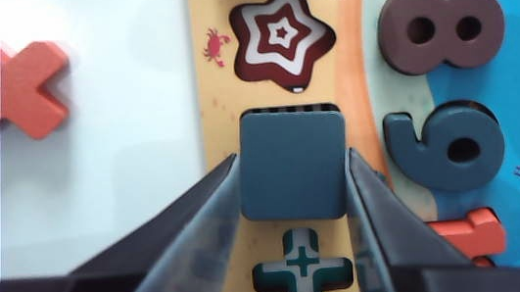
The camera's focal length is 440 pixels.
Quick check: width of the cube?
3 centimeters
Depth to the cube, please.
13 centimeters
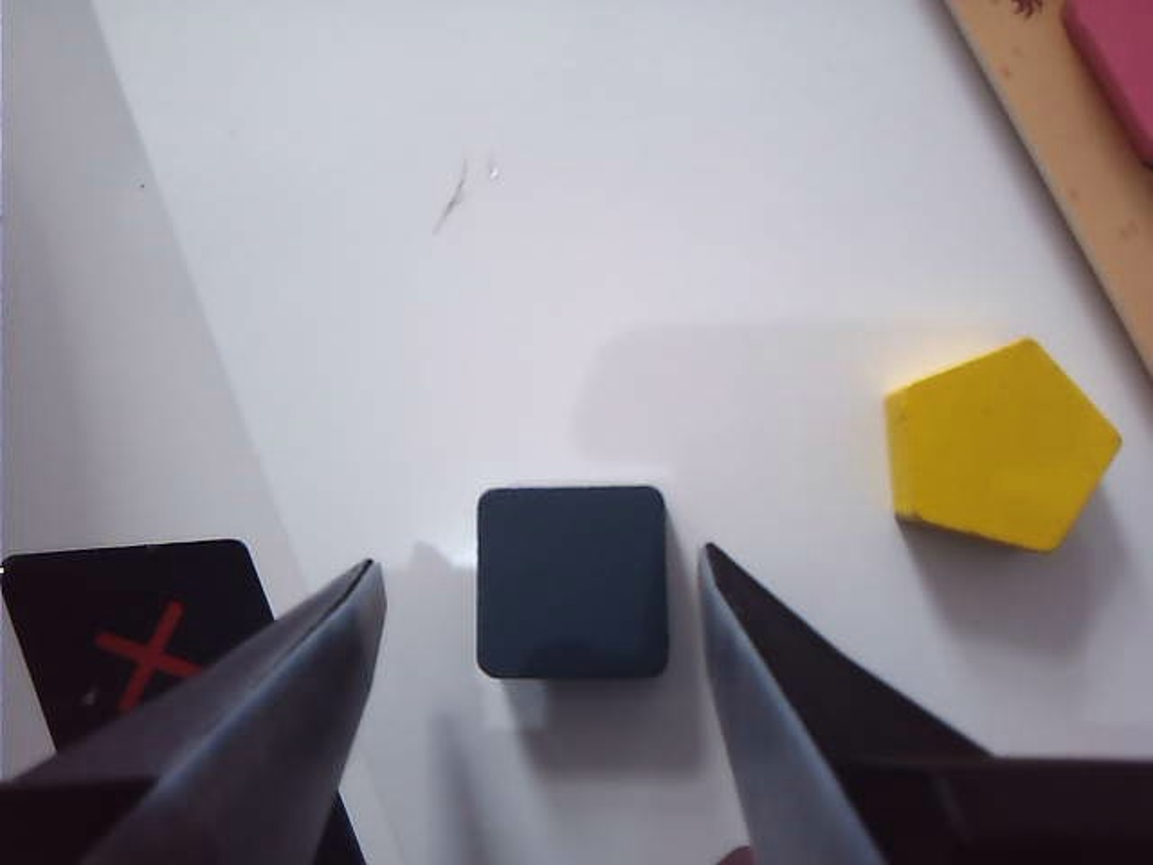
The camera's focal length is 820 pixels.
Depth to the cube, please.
14 centimeters
